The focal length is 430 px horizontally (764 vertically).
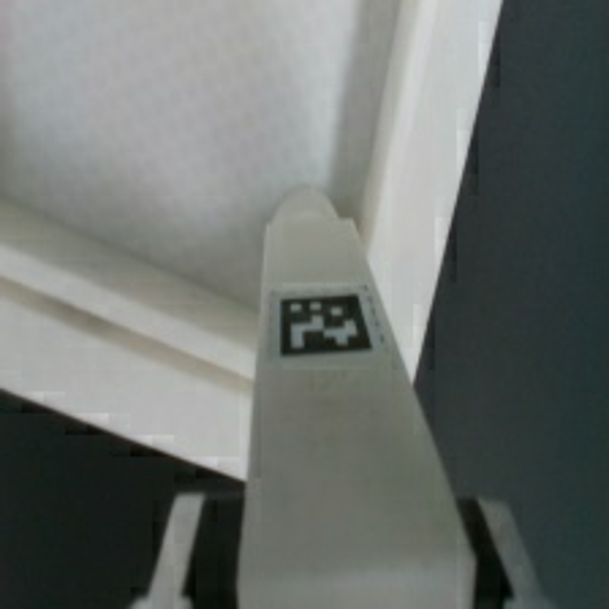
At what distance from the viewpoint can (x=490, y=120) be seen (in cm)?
17.7

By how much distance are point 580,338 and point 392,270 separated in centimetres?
10.5

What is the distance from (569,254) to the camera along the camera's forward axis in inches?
7.49

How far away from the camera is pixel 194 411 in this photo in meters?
0.161

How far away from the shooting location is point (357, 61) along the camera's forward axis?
0.544 ft

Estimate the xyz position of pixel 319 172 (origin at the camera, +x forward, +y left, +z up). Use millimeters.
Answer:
(172, -4, 29)

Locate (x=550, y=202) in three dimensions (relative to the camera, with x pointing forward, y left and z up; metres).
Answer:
(0.185, -0.104, 0.023)

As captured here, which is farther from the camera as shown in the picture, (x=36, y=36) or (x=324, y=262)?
(x=36, y=36)

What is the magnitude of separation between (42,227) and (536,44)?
197mm

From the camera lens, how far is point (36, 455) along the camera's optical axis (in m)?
0.191

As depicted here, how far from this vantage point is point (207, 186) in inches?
6.72

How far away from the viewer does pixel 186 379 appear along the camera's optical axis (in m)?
0.159

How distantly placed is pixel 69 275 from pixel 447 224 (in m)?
0.134

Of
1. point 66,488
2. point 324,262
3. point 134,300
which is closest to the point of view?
point 324,262

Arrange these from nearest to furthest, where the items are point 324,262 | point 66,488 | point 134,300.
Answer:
point 324,262 → point 134,300 → point 66,488

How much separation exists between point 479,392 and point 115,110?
0.557ft

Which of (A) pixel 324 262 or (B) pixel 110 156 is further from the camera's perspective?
(B) pixel 110 156

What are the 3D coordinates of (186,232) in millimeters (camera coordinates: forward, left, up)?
(173, 50, 15)

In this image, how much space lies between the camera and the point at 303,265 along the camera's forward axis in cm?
11.6

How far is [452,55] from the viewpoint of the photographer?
0.143 m

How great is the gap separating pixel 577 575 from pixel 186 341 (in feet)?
0.695

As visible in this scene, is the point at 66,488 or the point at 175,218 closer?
the point at 175,218
